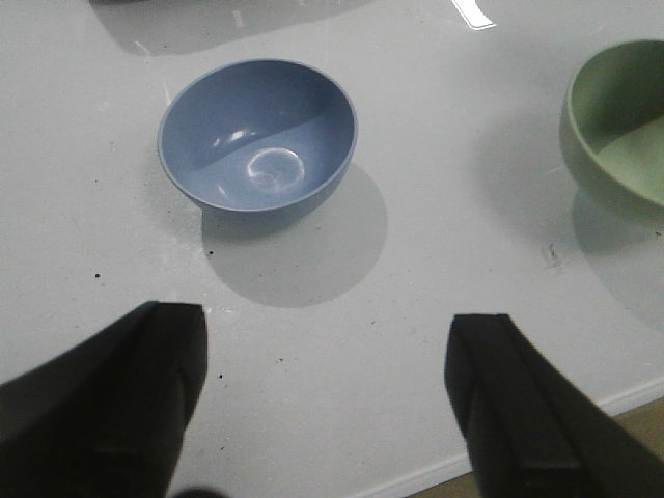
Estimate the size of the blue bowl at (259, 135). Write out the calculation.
Actual span ≈ 13.4 cm
Edges: (158, 139), (356, 139)
Apparent span = 356 - 158 = 198 px
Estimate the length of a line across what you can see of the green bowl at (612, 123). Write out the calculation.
Actual span ≈ 10.6 cm
Edges: (612, 47), (612, 211)
Apparent span = 211 - 47 = 164 px
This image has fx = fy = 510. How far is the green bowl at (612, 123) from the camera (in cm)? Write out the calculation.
Distance = focal length * actual span / apparent span = 510 * 10.6 / 164 = 33.0 cm
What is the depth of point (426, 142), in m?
0.405
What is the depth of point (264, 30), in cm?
48.8
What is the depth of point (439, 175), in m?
0.387
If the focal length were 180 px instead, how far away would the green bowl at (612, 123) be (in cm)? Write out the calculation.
Distance = focal length * actual span / apparent span = 180 * 10.6 / 164 = 11.6 cm
